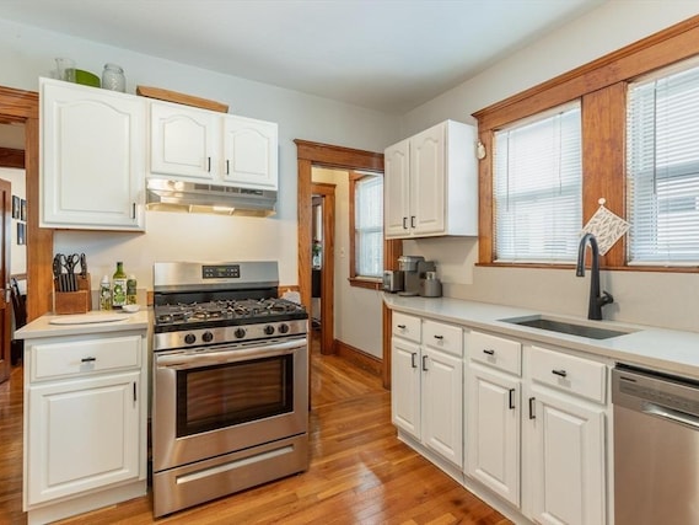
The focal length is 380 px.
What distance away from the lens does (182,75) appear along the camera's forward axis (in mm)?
2762

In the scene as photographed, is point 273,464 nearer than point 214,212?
Yes

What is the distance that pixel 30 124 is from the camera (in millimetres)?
2345

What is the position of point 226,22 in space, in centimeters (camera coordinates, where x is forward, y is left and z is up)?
(225, 71, 138)

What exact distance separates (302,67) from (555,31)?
165 centimetres

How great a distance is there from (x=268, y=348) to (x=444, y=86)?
2.41m

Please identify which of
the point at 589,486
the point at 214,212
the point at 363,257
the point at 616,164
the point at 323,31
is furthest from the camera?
the point at 363,257

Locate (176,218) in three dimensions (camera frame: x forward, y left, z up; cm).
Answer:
(271, 119, 30)

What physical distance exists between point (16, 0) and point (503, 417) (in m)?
3.30

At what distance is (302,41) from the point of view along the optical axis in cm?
243

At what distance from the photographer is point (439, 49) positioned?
2.50m

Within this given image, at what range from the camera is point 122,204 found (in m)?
2.27

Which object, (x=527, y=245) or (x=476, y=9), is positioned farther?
(x=527, y=245)

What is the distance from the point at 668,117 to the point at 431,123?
1.79m

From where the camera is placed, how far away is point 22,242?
5.30 m

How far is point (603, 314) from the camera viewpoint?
6.61 ft

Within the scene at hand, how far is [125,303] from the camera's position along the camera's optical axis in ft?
7.89

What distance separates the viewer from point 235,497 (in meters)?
2.07

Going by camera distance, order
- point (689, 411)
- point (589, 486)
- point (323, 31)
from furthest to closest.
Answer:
point (323, 31), point (589, 486), point (689, 411)

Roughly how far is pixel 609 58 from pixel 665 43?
247 millimetres

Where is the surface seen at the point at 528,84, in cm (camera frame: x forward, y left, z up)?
(246, -117, 116)

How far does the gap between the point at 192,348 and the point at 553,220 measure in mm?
2216

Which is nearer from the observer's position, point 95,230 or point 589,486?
point 589,486
